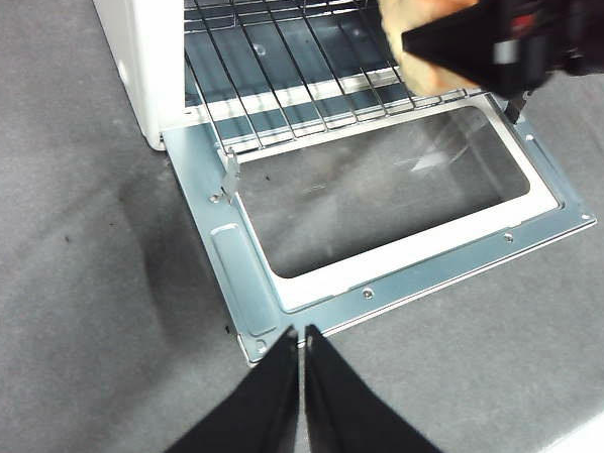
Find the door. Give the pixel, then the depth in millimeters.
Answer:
(395, 279), 300 millimeters

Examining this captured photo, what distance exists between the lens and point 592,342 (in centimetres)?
36.4

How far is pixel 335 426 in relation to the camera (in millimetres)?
73

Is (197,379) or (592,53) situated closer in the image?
(592,53)

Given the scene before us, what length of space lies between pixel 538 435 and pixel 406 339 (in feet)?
0.365

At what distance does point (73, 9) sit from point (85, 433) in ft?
1.092

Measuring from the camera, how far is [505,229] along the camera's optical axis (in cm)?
33.7

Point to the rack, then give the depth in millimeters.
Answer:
(275, 47), 386 millimeters

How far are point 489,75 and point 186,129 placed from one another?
7.48 inches

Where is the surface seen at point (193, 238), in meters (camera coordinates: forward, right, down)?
(0.325, -0.077, 0.009)

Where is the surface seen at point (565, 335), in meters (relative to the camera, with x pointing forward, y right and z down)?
(0.361, 0.206, 0.086)

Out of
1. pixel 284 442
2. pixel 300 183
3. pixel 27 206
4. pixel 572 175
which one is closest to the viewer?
pixel 284 442

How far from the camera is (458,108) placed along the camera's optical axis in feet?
1.444

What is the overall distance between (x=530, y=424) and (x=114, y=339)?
287 mm

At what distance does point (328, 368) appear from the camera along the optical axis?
92 mm

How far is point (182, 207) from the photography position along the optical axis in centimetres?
33.3

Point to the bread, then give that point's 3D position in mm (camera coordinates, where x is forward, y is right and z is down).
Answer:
[416, 12], at (268, 67, -124)

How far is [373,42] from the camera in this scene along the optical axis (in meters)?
0.415

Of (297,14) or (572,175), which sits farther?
(572,175)

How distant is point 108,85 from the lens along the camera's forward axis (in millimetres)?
364
